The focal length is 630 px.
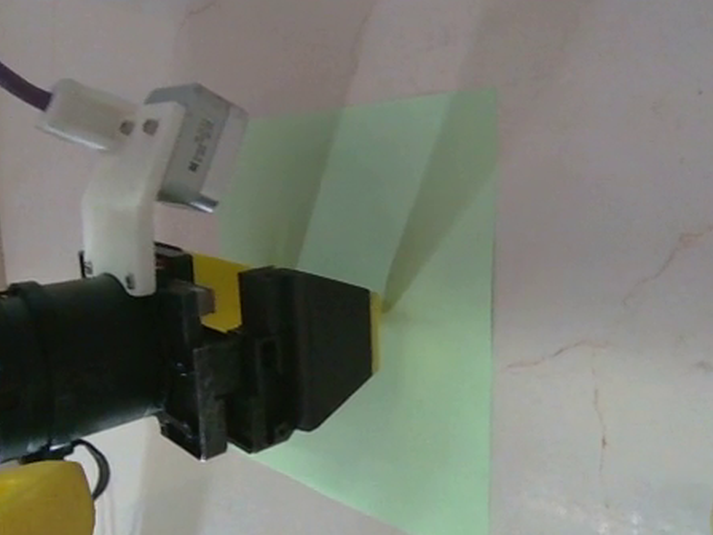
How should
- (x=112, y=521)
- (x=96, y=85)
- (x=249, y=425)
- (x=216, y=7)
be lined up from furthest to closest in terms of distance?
(x=112, y=521), (x=96, y=85), (x=216, y=7), (x=249, y=425)

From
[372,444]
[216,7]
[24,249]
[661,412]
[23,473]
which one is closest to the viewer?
[23,473]

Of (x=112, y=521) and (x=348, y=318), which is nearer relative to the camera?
(x=348, y=318)

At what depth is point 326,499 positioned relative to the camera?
32.8 cm

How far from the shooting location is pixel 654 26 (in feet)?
0.622

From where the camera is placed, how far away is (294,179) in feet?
1.060

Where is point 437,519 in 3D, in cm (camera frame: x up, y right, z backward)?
(-11.1, 3.6, -27.3)

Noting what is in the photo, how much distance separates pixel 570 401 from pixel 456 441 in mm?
58

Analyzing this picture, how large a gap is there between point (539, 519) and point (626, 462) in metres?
0.046

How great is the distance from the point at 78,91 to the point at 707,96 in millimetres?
211

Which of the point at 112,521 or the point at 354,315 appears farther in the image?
the point at 112,521

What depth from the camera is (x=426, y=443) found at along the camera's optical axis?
0.274 meters

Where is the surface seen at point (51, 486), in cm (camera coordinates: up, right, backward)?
(-3.0, -4.2, -8.8)

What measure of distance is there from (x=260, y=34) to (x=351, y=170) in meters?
0.100

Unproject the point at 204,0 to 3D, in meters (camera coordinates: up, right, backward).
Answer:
(0.154, -0.087, -0.367)

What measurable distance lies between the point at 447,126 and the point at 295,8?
0.114 m

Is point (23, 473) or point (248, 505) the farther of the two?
point (248, 505)

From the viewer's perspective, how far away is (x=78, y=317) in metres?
0.214

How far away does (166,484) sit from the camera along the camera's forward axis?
46.1 cm

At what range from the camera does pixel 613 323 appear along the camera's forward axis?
20.8cm

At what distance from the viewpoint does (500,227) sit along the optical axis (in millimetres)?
237

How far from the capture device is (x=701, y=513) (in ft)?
0.629

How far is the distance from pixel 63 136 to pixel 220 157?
0.057 meters
